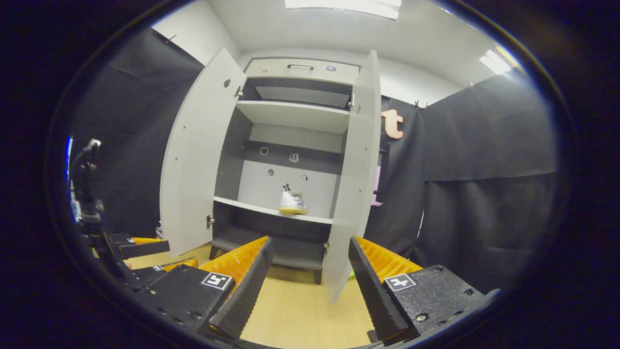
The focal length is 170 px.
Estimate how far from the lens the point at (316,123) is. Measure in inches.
About 29.9 inches.
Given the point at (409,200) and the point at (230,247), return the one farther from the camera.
The point at (409,200).
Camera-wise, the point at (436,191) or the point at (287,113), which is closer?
The point at (287,113).
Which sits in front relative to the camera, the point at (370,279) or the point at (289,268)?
The point at (370,279).
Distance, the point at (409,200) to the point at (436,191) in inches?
About 9.4 inches.
